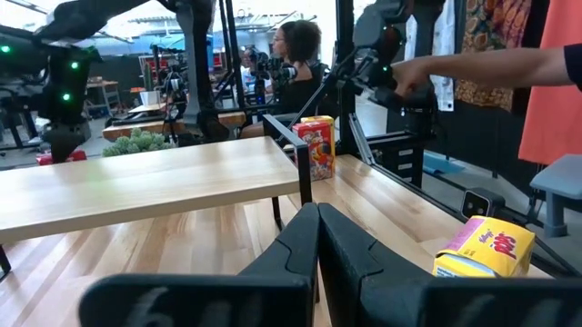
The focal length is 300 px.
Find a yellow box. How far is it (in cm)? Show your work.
Position in the image: (487, 251)
Edges: (445, 246), (532, 246)
Apparent size = 532 - 445 = 87 px
Real size ≈ 6.0 cm
Distance from the camera = focal length × real size / apparent size = 300 × 6.0 / 87 = 20.7 cm
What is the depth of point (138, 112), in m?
1.984
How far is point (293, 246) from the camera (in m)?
0.070
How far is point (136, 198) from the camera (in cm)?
26.3
